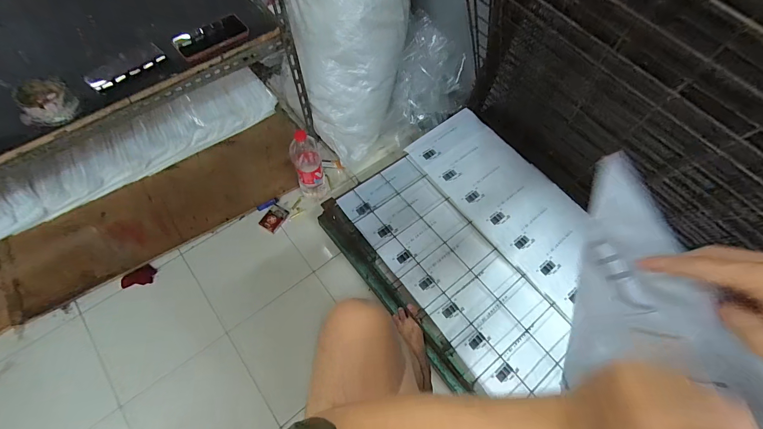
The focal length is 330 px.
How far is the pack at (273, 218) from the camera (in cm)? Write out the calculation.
Edges: (282, 207), (265, 229)
True size ≈ 9.3 cm
Size in pixels = √((282 − 265)² + (229 − 207)²) = 28 px
Depth = focal length × true size / size in pixels = 330 × 9.3 / 28 = 109.6 cm
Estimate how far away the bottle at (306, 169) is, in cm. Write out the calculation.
Edges: (297, 129), (319, 200)
True size ≈ 23.1 cm
Size in pixels = √((319 − 297)² + (200 − 129)²) = 74 px
Depth = focal length × true size / size in pixels = 330 × 23.1 / 74 = 103.0 cm
